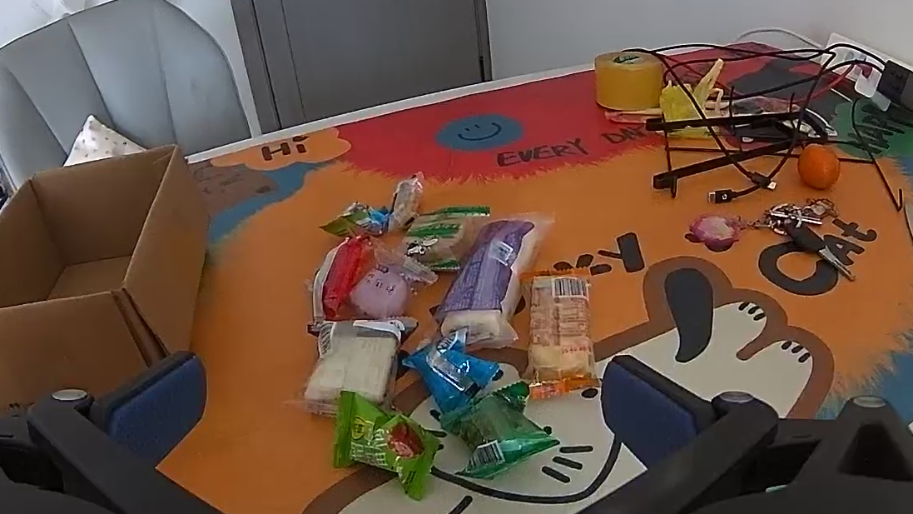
Would `dist(the yellow tape roll) > dist(the orange-wrapped snack)` evaluate to true, with dist measured from the camera?
a: yes
b: no
=> a
Treating the image as a 2D array with row 0 at the bottom, is the yellow tape roll in a lower-numbered row than the orange-wrapped snack?
a: yes
b: no
=> b
Comparing closeness to the camera, which of these claims is a mistake: the orange-wrapped snack is nearer or the yellow tape roll is nearer?
a: the orange-wrapped snack is nearer
b: the yellow tape roll is nearer
=> b
To set a sponge in the opposite half of the image from the yellow tape roll, should the robot put it in the right or left half?
a: right
b: left
=> b
